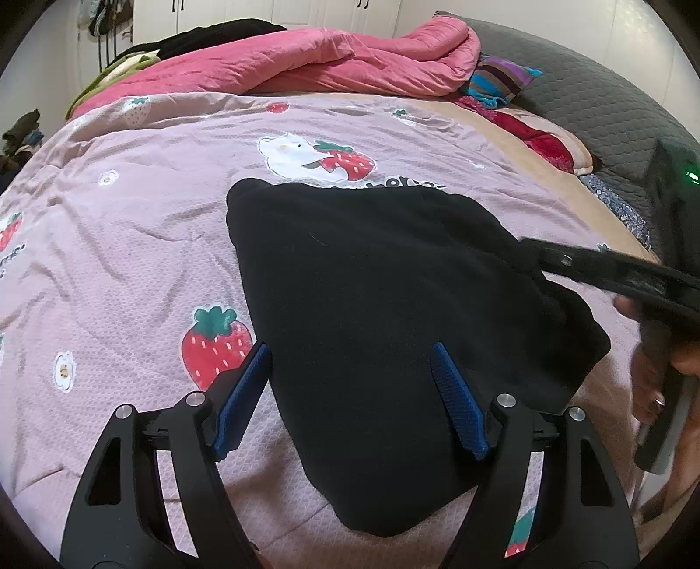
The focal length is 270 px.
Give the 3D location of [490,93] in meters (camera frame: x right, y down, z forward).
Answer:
(0.630, -0.830, 0.876)

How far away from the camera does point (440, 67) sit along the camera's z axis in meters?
0.86

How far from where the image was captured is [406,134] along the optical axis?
436 mm

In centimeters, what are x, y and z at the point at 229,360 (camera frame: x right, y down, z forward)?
(-7.8, 5.3, 15.7)

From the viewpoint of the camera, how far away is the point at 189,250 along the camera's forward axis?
0.20 meters

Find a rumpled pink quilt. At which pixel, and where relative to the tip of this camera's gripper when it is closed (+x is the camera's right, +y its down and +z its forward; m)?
(306, 61), offset (-0.123, -0.651, 0.444)

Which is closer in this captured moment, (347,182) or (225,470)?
(225,470)

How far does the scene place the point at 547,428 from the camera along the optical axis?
5.8cm

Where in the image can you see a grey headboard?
[603, 114]

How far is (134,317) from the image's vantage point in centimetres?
15.5

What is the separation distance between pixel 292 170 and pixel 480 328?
0.27 meters

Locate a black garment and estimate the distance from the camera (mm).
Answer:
(385, 315), 142 mm

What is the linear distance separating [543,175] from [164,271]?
80.0cm

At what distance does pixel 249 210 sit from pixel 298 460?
170 millimetres

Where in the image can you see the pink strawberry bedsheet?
(131, 245)

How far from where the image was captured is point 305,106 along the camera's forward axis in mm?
473

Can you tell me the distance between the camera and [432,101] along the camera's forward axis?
85.6 centimetres

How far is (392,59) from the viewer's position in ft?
2.44

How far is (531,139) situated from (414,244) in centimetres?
100.2

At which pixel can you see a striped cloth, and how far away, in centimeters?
(498, 81), 82.4 centimeters

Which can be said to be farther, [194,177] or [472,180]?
[472,180]

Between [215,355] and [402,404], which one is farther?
[215,355]
